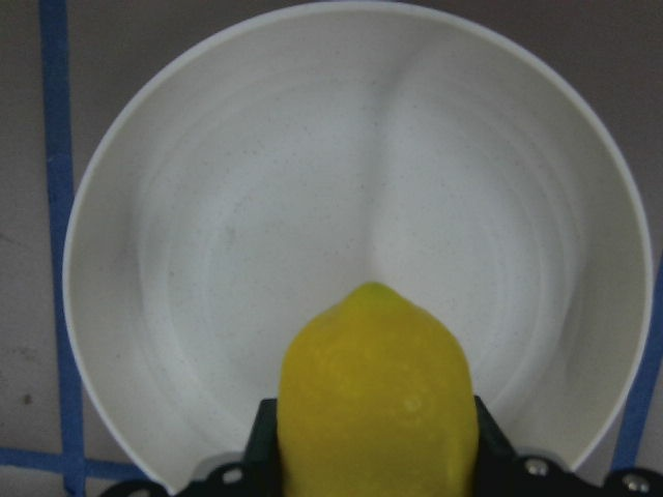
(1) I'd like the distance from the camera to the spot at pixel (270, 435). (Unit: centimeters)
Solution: About 13.1 centimeters.
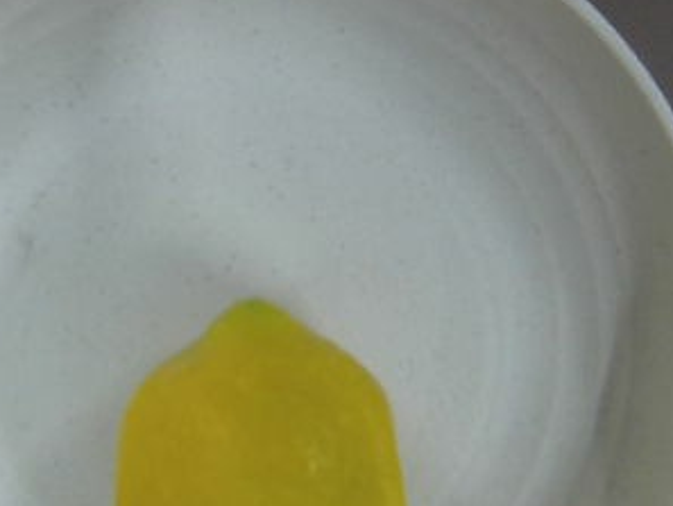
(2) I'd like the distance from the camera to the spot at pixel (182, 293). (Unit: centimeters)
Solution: About 22.7 centimeters.
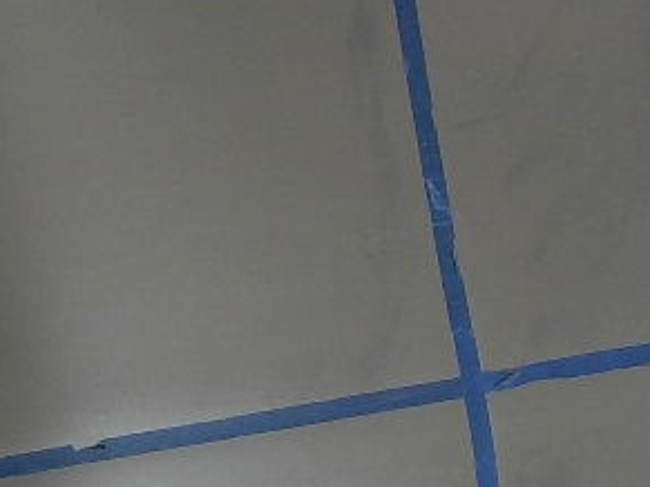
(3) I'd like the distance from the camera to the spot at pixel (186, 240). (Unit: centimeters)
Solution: About 49.6 centimeters.
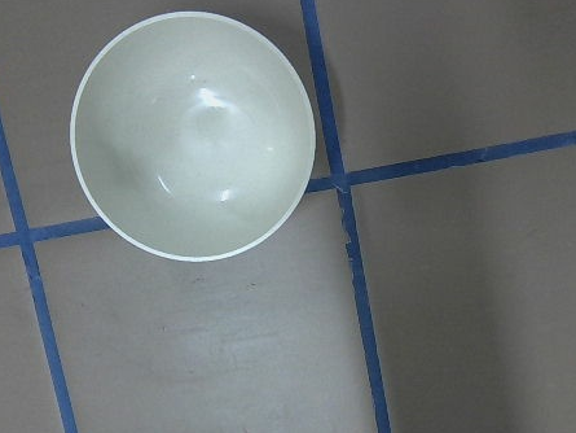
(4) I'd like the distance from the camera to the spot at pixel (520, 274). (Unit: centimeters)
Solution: About 43.3 centimeters.
